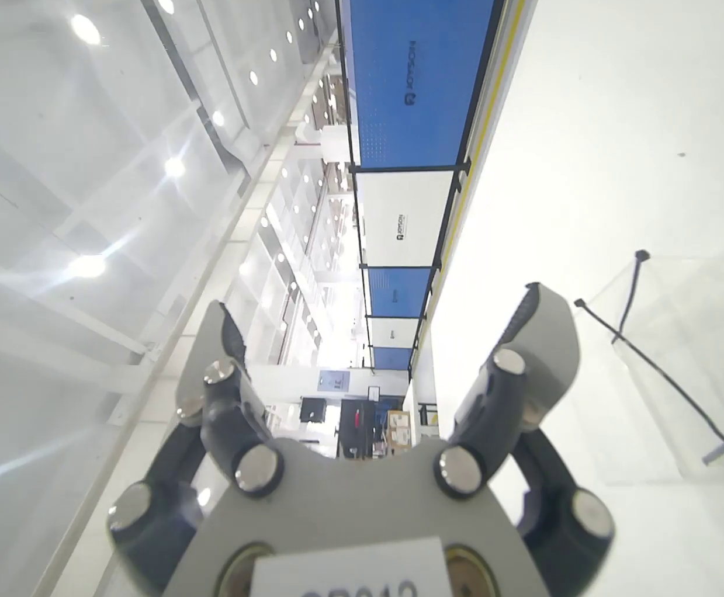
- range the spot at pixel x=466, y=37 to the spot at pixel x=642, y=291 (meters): 2.3
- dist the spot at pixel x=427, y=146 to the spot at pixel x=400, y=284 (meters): 1.9
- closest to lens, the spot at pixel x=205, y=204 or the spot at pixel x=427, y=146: spot at pixel x=427, y=146
